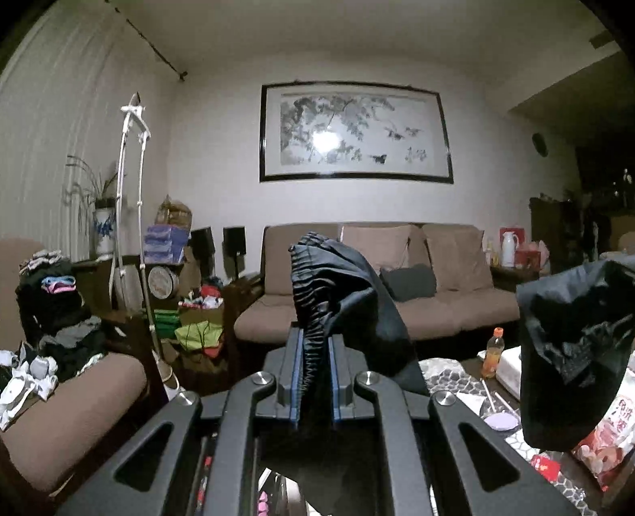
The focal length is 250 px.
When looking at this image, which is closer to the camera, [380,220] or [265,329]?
[265,329]

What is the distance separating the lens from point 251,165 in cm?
194.4

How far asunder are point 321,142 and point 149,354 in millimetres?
1904

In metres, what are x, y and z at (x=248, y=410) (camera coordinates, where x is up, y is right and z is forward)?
(-0.043, -0.020, 0.060)

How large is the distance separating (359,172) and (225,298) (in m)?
1.413

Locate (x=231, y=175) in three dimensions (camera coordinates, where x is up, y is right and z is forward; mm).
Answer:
(702, -727, 1947)

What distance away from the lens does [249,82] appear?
1.875 meters

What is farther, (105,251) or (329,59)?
(329,59)

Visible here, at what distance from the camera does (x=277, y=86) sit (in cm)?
188.2

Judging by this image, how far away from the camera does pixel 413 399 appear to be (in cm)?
6.9

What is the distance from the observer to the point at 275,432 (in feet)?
0.206

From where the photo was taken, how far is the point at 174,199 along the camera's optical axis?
194.4cm

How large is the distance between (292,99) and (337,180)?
876 mm

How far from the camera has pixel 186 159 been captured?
192.4cm

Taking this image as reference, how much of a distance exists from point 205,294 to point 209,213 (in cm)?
73.9

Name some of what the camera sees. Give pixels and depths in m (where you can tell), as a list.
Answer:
- cloth (572,352)
- dark garment (350,303): 0.122 m

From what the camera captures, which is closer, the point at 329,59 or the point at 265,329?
the point at 265,329

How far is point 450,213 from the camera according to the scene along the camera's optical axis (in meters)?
1.964
